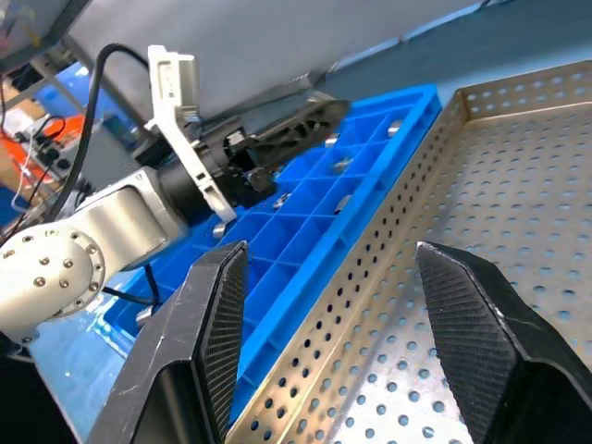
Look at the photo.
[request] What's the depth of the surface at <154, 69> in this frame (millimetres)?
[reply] Roughly 230 mm.
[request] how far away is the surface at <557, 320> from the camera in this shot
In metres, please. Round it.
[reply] The surface at <557, 320> sits about 0.20 m away.
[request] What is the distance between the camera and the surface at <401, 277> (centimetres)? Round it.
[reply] Roughly 28 cm from the viewpoint.
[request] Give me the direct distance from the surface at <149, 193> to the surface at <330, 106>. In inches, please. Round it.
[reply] Approximately 5 in.
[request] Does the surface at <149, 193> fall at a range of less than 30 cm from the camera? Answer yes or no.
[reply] yes
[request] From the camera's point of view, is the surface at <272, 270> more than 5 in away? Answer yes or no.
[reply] yes
